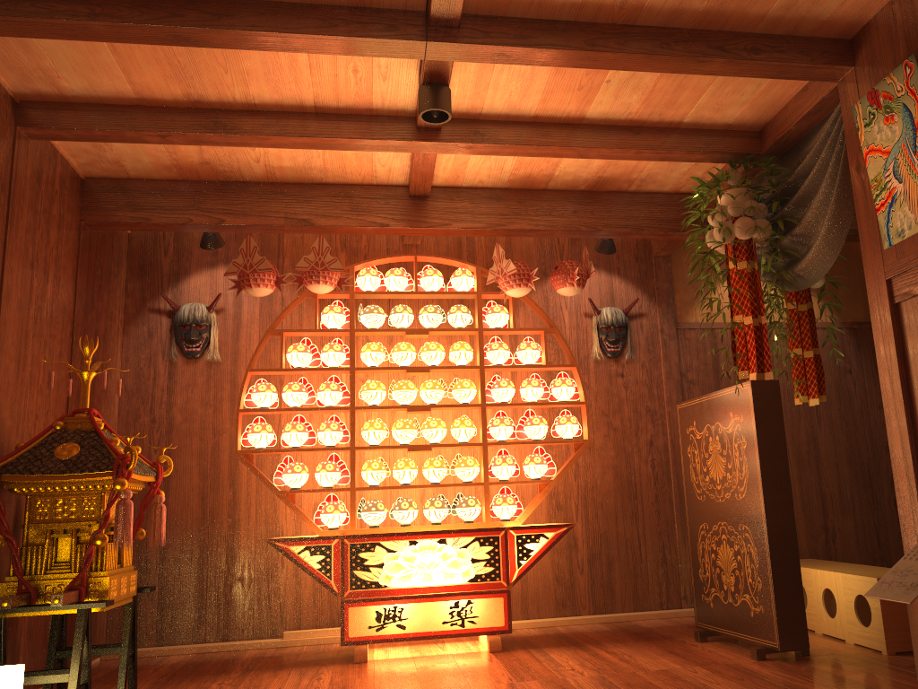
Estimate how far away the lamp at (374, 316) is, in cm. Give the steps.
Edges: (357, 316), (387, 316)
Physical size ≈ 16.7 cm
Size in the image = 387 - 357 = 30 px
Focal length ≈ 790 px
Depth = focal length × physical size / size in the image = 790 × 16.7 / 30 = 439.8 cm
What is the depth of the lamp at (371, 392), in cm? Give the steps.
Edges: (358, 393), (387, 394)
Physical size ≈ 16.1 cm
Size in the image = √((387 - 358)² + (394 - 393)²) = 29 px
Depth = focal length × physical size / size in the image = 790 × 16.1 / 29 = 438.6 cm
